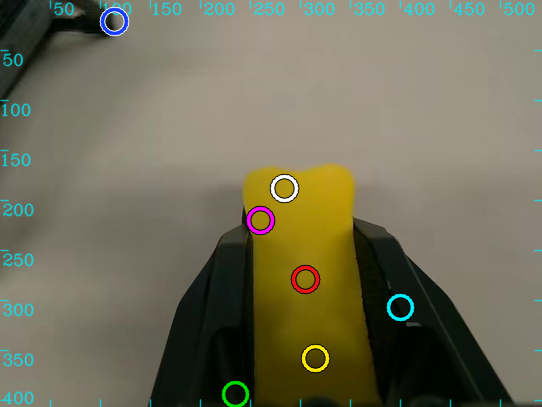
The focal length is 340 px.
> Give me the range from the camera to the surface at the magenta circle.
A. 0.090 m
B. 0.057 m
A
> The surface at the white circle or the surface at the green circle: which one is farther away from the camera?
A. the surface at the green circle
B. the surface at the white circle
B
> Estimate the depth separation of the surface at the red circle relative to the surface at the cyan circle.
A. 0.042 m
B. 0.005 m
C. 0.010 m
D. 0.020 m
D
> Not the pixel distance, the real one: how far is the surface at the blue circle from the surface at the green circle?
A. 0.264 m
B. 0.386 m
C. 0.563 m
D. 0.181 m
D
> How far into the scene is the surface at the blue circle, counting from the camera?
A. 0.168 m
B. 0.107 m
A
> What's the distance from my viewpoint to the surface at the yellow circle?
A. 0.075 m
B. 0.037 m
A
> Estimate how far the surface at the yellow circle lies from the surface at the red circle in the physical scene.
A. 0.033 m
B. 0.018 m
B
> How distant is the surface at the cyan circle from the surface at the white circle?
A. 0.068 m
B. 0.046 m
B
